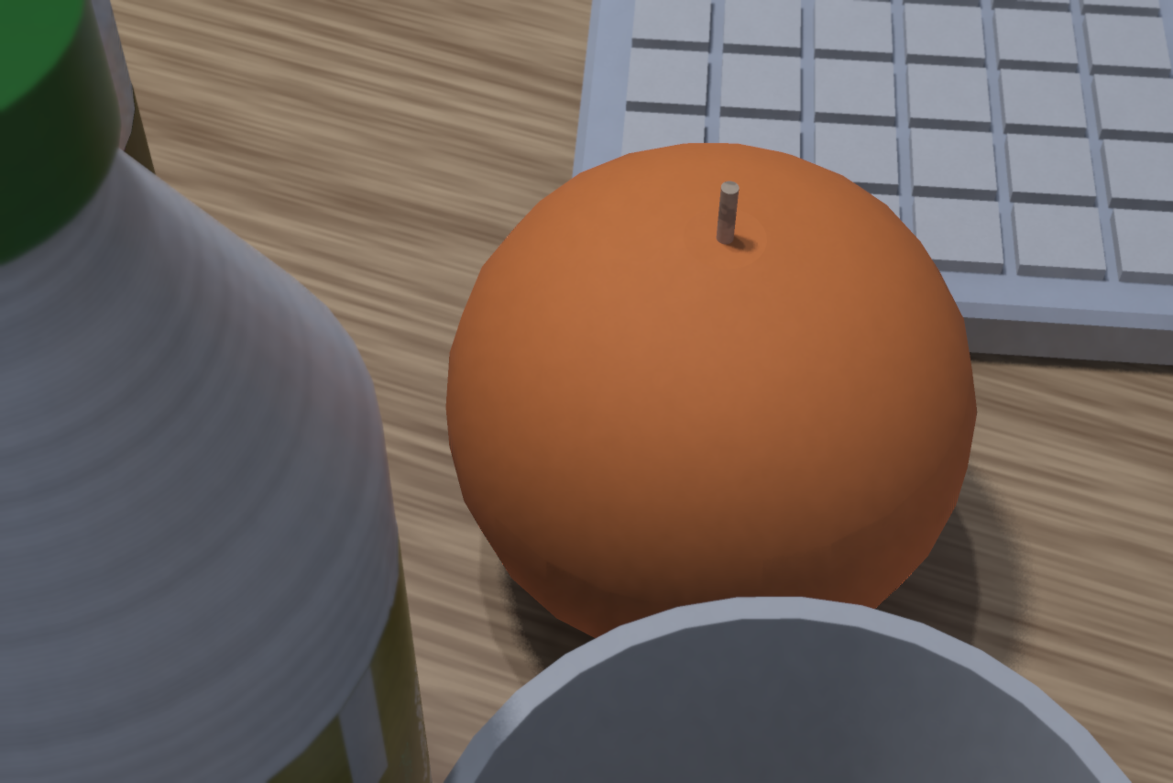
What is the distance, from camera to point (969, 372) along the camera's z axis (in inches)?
10.60

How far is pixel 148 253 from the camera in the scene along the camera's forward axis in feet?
0.474

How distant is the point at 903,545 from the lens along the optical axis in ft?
0.858

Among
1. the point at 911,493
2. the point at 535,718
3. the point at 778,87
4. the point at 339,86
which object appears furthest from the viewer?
the point at 339,86

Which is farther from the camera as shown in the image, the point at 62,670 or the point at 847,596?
the point at 847,596

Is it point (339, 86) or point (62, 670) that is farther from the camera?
point (339, 86)

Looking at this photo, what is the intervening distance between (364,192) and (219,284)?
21.6 cm

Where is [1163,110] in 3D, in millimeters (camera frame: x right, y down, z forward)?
(116, -56, 359)

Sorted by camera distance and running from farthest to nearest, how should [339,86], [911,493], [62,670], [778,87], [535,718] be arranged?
[339,86], [778,87], [911,493], [535,718], [62,670]

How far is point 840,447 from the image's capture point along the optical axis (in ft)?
0.814

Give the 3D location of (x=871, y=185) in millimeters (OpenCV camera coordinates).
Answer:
(55, -40, 347)

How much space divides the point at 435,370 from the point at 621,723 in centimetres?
13.3

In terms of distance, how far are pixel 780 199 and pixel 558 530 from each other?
0.058 m

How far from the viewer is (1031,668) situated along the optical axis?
300 millimetres

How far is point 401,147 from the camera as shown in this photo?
14.77 inches

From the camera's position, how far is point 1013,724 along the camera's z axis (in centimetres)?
20.7

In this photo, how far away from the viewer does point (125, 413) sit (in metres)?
0.143

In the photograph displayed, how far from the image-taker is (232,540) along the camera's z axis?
15.2 cm

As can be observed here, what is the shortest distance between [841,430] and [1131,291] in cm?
11.1

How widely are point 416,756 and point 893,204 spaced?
0.568ft

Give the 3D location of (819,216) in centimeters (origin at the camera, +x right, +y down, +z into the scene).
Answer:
(3.4, -2.5, 26.1)

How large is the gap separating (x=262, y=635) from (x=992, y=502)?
194mm

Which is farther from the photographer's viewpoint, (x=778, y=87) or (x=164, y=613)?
(x=778, y=87)
